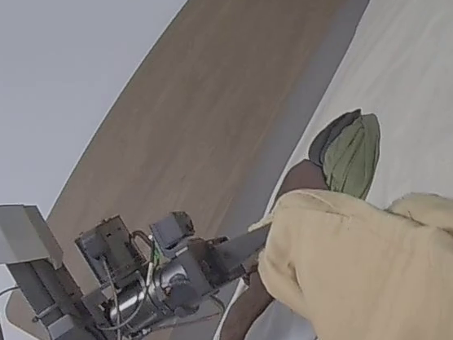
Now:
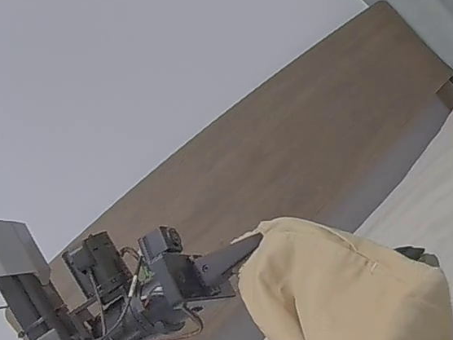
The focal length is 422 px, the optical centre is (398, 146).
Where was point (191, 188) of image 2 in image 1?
[138, 135]
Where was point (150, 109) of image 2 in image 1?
[77, 75]
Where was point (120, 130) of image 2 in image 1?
[54, 106]
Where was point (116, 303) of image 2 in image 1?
moved
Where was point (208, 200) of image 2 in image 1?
[157, 141]
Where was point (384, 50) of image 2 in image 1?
out of view
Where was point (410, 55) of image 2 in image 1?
out of view
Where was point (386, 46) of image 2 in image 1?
out of view
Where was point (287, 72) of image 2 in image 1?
out of view
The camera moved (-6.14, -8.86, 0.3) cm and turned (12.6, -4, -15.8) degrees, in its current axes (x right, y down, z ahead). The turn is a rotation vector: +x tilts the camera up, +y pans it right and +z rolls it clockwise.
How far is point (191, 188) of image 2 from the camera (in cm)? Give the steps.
In image 1: (138, 135)
Lens distortion: too large to triangulate
Depth ≈ 101.0 cm
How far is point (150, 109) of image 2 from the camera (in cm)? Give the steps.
In image 1: (77, 75)
Lens distortion: too large to triangulate
Depth ≈ 106.8 cm
